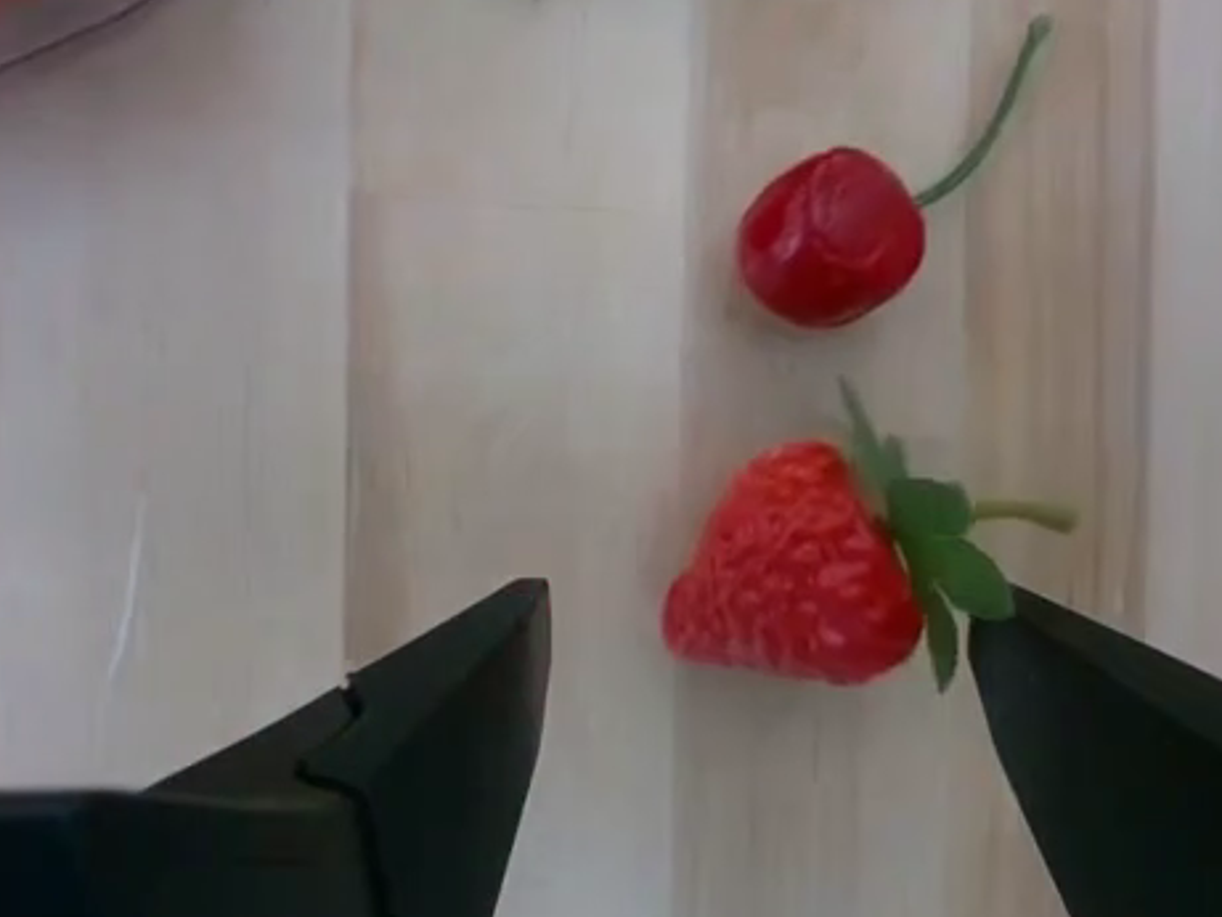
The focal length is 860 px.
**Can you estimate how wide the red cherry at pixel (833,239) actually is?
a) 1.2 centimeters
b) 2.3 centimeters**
b) 2.3 centimeters

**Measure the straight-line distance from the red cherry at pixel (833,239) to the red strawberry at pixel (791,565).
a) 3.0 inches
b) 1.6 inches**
b) 1.6 inches

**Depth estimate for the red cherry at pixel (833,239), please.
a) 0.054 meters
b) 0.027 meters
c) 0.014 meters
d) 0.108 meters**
d) 0.108 meters

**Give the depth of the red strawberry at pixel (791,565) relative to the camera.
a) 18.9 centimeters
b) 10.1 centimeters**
b) 10.1 centimeters

